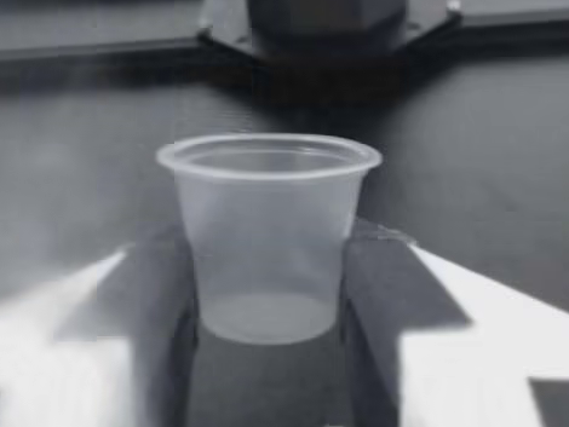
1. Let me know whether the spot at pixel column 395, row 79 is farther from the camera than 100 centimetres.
no
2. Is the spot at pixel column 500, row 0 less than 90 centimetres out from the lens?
yes
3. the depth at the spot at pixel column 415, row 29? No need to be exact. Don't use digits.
fifty-four centimetres
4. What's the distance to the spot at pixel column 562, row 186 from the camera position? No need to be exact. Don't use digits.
forty-two centimetres
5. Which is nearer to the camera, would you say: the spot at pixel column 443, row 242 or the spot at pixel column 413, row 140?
the spot at pixel column 443, row 242
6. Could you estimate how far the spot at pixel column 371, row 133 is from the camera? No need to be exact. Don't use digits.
forty-eight centimetres
